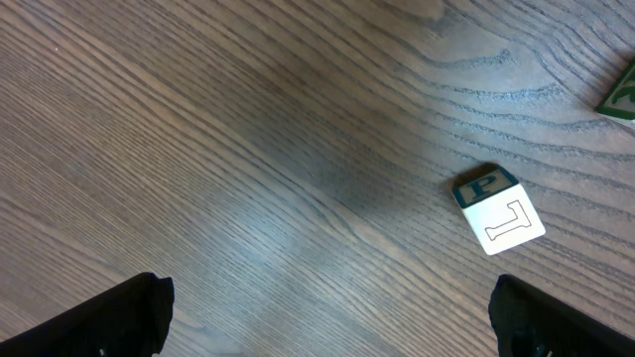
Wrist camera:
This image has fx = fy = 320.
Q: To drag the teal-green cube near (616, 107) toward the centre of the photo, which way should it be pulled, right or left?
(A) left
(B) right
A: A
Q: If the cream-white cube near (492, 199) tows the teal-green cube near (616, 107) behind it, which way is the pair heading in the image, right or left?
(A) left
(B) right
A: A
